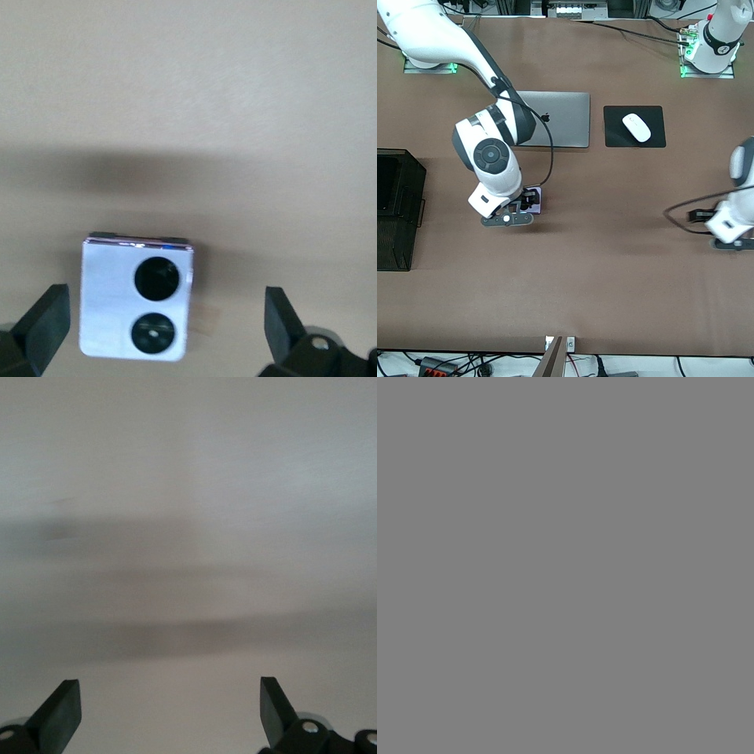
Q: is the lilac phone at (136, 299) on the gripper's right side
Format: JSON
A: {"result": false}
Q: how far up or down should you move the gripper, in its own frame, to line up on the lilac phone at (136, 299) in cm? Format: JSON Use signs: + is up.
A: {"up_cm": -3.6}
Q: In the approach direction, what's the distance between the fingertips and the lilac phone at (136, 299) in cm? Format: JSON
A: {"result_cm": 6.3}
